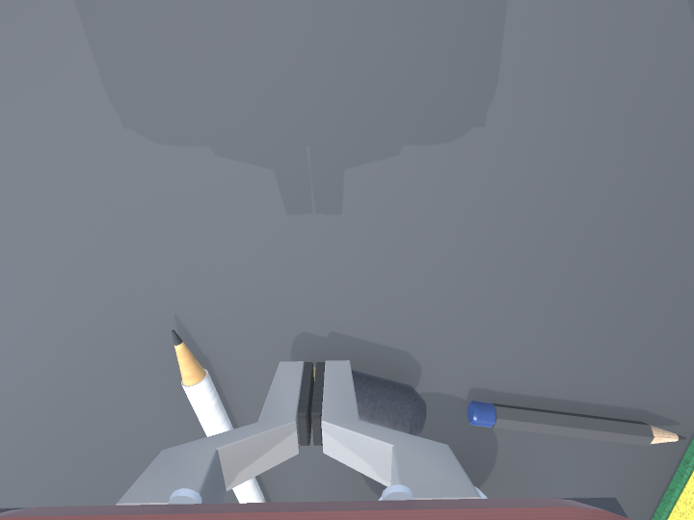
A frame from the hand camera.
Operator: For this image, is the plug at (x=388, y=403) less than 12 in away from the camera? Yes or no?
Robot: yes
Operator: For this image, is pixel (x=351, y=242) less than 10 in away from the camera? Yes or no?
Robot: yes
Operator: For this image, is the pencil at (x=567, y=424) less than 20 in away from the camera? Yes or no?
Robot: yes
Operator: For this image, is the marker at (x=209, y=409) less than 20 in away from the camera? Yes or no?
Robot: yes
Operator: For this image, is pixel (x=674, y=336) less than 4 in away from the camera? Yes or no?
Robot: no
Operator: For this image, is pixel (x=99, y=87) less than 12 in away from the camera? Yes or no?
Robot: yes
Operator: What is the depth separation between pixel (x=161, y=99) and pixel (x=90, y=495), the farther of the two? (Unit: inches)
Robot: 3.3 in
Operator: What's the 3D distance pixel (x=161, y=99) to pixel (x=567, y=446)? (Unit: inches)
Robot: 8.9 in
